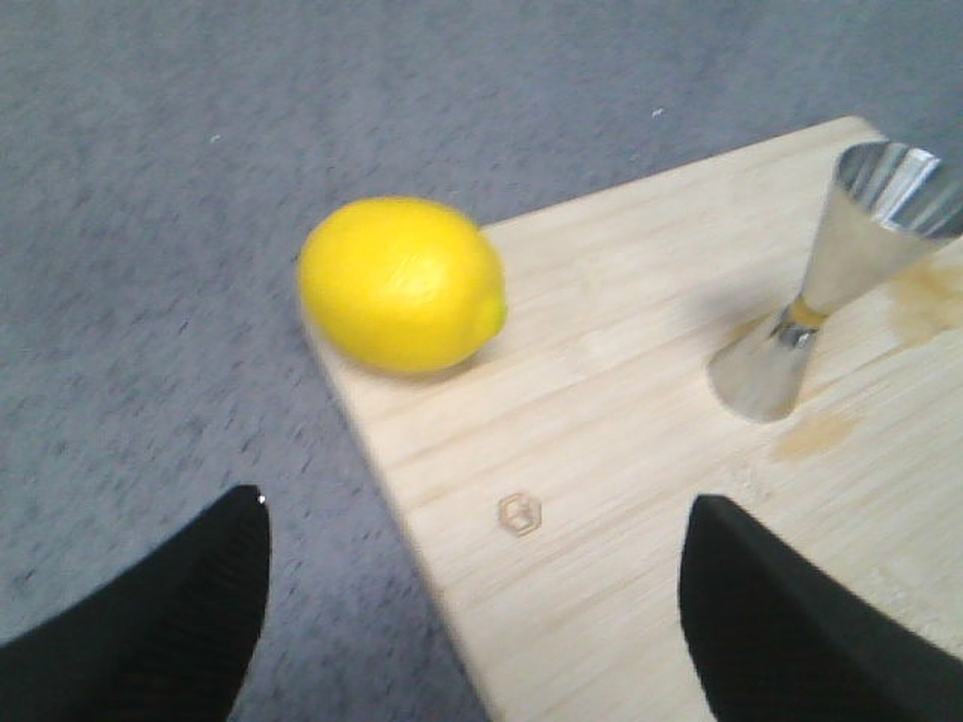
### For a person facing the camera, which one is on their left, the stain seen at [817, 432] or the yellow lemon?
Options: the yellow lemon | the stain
the stain

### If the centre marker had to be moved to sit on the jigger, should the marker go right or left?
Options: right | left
right

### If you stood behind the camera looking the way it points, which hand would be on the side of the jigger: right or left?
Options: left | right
right

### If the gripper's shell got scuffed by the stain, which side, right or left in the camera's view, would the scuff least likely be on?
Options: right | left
left

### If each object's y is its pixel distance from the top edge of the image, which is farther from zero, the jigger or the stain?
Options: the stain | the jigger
the stain

